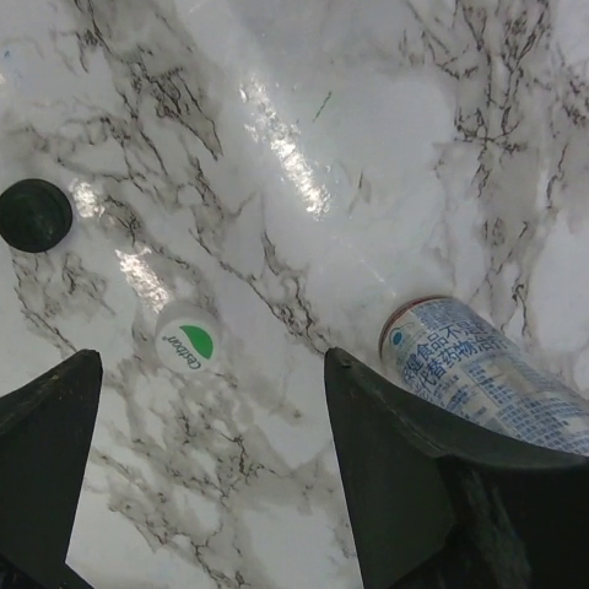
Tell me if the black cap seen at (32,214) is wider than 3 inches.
No
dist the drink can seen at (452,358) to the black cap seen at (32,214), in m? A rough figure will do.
0.18 meters
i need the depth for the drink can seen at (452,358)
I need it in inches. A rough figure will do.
8 inches
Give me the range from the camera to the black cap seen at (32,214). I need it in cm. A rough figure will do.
20 centimeters
